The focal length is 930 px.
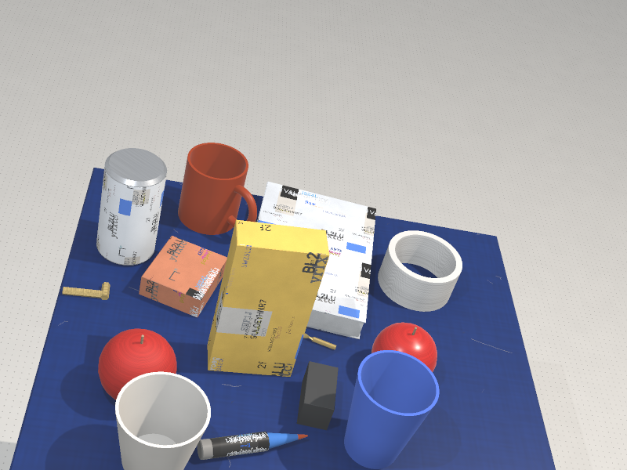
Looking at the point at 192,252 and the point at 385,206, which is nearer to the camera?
the point at 192,252

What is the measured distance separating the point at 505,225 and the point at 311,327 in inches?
62.51

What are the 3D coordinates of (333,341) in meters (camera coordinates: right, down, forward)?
(0.022, 0.119, 1.036)

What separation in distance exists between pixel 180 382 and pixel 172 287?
0.172 m

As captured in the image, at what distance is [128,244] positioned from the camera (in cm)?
102.7

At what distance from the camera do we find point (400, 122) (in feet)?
9.237

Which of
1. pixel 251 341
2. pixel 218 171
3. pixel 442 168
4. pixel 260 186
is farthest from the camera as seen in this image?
pixel 442 168

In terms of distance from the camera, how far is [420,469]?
3.051 feet

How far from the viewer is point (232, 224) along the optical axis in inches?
43.94

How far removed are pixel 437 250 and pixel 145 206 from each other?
0.368 metres

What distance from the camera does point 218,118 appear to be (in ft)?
8.562

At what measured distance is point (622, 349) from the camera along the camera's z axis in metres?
2.258

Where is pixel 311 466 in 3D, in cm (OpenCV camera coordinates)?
(-0.2, 22.5, 90.3)

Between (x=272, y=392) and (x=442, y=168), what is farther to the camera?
(x=442, y=168)

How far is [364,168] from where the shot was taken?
259.1 cm

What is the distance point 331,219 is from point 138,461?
440mm

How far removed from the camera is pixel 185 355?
38.29 inches

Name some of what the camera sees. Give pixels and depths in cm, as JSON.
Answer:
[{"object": "marker", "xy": [243, 444], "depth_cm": 88.3}, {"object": "cup", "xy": [395, 392], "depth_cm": 92.8}, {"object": "hex key", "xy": [88, 292], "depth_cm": 99.9}]
